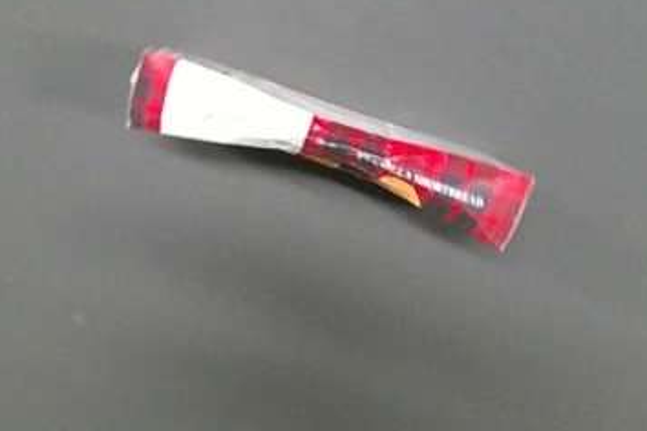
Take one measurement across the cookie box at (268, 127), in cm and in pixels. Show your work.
True size ≈ 21.6 cm
Endpoints: (131, 82), (523, 212)
Apparent size = √((523 - 131)² + (212 - 82)²) = 413 px
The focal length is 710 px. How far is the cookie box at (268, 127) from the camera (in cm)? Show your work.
Depth = focal length · true size / apparent size = 710 · 21.6 / 413 = 37.1 cm
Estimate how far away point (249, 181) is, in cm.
47.5
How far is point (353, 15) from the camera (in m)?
0.446
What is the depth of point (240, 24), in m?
0.450
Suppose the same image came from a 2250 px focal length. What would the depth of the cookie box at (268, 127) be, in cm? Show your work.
Depth = focal length · true size / apparent size = 2250 · 21.6 / 413 = 117.7 cm
